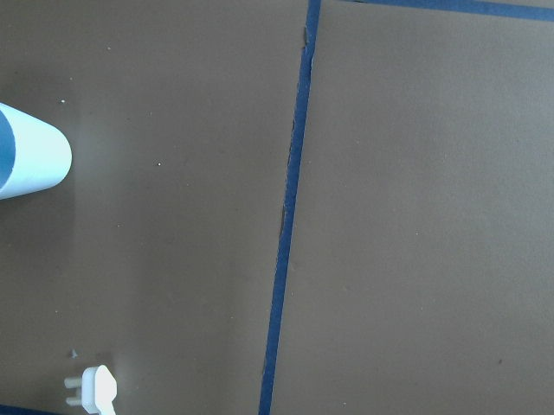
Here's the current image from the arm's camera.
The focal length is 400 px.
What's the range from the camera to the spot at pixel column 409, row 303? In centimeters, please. around 33.9 cm
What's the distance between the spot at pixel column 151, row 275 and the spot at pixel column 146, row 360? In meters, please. around 0.077 m
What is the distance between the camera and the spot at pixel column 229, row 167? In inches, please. around 13.4 in
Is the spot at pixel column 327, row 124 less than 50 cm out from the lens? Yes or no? yes
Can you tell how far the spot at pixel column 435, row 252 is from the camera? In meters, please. around 0.335 m
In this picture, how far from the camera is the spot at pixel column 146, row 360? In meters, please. around 0.355 m
